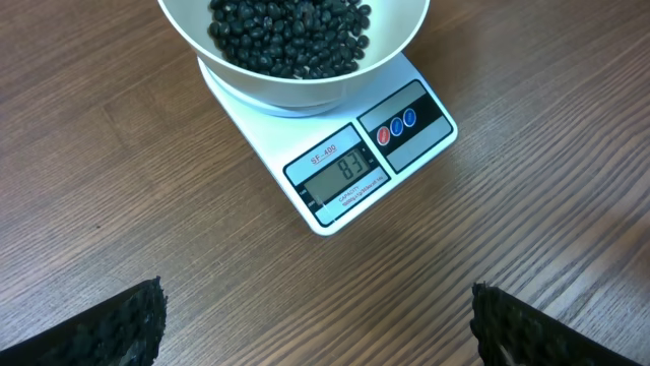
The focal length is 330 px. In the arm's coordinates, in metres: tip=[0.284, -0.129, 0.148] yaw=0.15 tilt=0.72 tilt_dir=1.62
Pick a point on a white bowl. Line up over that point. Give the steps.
White bowl: pixel (398, 15)
Where the gripper would land: (306, 282)
Offset right in the image ≈ 0.058 m
Offset up in the image ≈ 0.180 m
Image right, in the arm's axes = (cos(yaw), sin(yaw)) = (cos(0.15), sin(0.15)) = (0.989, 0.149)
Image up, in the arm's axes = (-sin(yaw), cos(yaw)) = (-0.149, 0.989)
Move = offset right × image right + offset up × image up = 0.058 × (0.989, 0.149) + 0.180 × (-0.149, 0.989) = (0.031, 0.187) m
Target = tip + move = (0.284, -0.129) + (0.031, 0.187) = (0.315, 0.058) m
Distance to move = √(0.031² + 0.187²) = 0.190 m
Lined up before moving (within 0.02 m)? 0.190 ≥ 0.02, so no
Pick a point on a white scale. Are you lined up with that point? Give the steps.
White scale: pixel (341, 154)
Where the gripper would land: (306, 282)
Offset right in the image ≈ 0.025 m
Offset up in the image ≈ 0.096 m
Image right, in the arm's axes = (cos(yaw), sin(yaw)) = (cos(0.15), sin(0.15)) = (0.989, 0.149)
Image up, in the arm's axes = (-sin(yaw), cos(yaw)) = (-0.149, 0.989)
Move = offset right × image right + offset up × image up = 0.025 × (0.989, 0.149) + 0.096 × (-0.149, 0.989) = (0.010, 0.099) m
Target = tip + move = (0.284, -0.129) + (0.010, 0.099) = (0.294, -0.030) m
Distance to move = √(0.010² + 0.099²) = 0.100 m
Lined up (within 0.02 m)? 0.100 ≥ 0.02, so no
